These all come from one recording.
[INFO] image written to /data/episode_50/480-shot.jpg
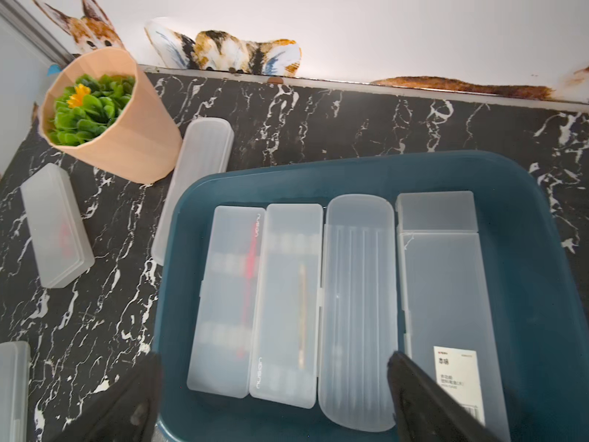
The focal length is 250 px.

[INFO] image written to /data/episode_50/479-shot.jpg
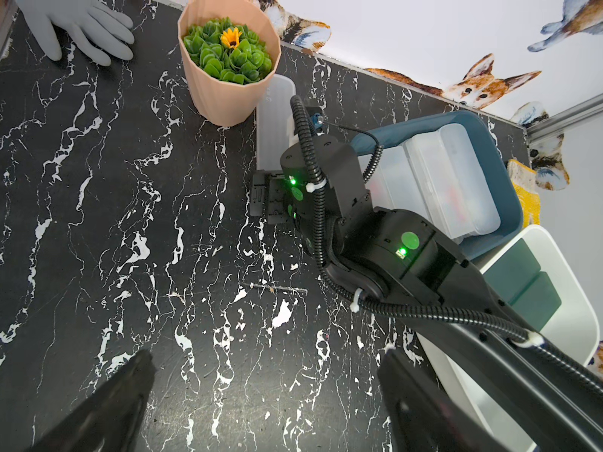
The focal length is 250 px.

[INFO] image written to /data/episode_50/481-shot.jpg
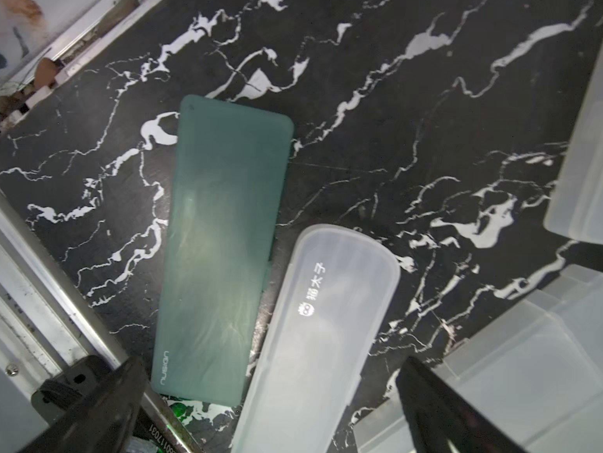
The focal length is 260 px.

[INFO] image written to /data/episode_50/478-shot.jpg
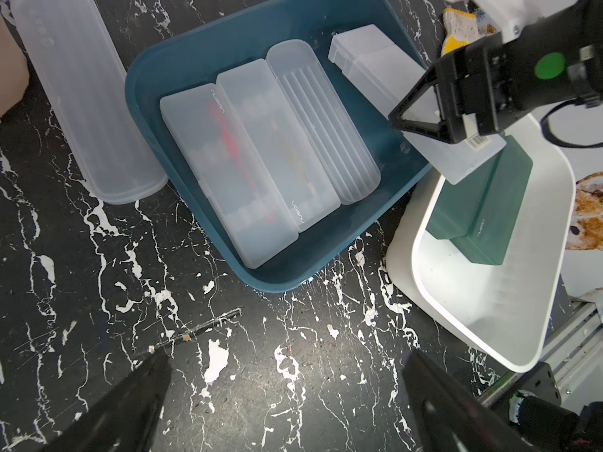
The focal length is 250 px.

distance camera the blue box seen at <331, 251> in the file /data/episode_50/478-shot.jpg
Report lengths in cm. 25.3 cm
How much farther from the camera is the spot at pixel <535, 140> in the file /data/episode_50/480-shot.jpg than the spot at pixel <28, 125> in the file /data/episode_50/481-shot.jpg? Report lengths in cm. 15.3 cm
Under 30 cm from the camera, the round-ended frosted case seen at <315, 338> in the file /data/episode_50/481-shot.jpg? yes
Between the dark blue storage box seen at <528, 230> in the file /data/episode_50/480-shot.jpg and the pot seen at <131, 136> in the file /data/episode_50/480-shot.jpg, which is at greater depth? the pot
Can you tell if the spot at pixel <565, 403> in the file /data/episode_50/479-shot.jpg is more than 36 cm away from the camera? no
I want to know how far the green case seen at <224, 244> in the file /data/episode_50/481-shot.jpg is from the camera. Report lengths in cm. 16.6 cm
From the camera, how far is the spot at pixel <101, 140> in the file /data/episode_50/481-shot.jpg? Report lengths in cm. 16.6 cm
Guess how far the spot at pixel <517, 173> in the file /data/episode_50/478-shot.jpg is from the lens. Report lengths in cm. 40.3 cm
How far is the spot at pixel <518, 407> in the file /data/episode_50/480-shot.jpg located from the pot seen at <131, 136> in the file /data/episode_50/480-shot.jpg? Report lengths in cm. 44.9 cm
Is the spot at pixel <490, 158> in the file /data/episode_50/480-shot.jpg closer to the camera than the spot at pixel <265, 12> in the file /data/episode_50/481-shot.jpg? no
